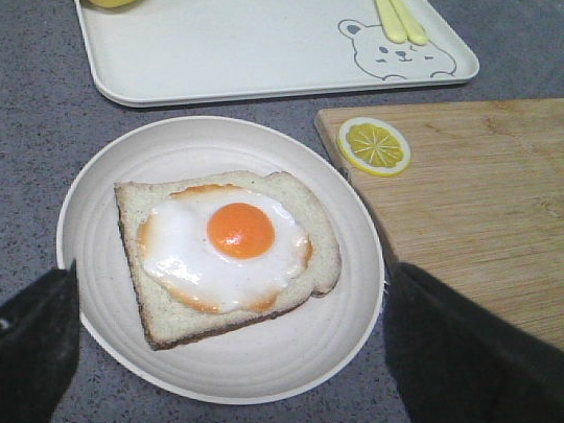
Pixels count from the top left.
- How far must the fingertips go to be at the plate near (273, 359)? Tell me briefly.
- The plate near (273, 359) sits 19.2 centimeters from the gripper's fingertips.
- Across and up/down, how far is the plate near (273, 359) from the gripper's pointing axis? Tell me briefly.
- It's 2.7 centimeters to the right and 12.6 centimeters down.
